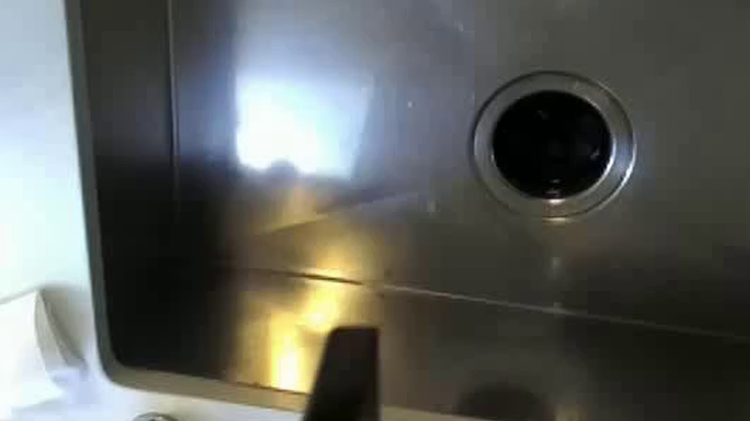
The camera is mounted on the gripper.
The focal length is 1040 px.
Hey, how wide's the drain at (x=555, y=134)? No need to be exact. 12 centimetres
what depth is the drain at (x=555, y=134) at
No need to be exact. 76 centimetres
